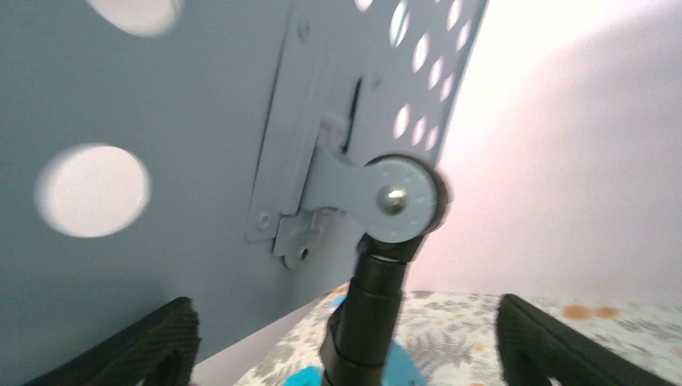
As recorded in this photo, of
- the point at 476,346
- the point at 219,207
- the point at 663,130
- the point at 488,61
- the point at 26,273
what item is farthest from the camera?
the point at 476,346

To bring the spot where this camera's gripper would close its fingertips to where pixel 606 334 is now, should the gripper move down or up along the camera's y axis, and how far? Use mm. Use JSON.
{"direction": "down", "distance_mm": 165}

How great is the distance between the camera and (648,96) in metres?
0.41

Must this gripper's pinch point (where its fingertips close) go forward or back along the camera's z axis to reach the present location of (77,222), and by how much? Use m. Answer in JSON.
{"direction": "back", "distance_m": 0.019}

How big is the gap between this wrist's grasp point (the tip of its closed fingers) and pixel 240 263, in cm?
4.8

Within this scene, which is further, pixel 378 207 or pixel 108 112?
pixel 378 207

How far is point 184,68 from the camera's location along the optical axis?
8.7 centimetres

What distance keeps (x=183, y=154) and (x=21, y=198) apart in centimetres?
3.5

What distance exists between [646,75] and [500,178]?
22.3 centimetres

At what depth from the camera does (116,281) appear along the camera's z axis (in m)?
0.09

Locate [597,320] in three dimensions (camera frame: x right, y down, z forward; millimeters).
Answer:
(390, 190, 521)

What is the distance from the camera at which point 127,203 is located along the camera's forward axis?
0.08 metres

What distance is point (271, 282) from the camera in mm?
141

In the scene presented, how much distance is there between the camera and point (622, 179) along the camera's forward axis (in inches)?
18.26

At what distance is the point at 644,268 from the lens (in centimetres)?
49.3

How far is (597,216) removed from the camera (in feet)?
1.65

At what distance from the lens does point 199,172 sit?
3.90 inches

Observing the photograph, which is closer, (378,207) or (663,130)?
(378,207)

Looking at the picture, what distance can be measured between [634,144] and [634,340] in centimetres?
26.6

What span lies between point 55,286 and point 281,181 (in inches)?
2.82

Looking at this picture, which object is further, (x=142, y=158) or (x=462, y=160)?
(x=462, y=160)

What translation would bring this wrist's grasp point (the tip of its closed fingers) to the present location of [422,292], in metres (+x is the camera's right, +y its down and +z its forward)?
(0.181, 0.186, 0.693)

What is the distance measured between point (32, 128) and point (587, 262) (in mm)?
661

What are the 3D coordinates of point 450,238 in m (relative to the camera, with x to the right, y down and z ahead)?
(0.215, 0.084, 0.685)

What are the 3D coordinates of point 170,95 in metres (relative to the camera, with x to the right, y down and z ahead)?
(-0.043, -0.025, 0.086)

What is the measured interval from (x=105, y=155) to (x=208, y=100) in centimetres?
2.9

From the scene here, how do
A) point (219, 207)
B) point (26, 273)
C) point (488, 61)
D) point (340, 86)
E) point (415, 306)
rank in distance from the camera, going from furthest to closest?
point (415, 306), point (488, 61), point (340, 86), point (219, 207), point (26, 273)
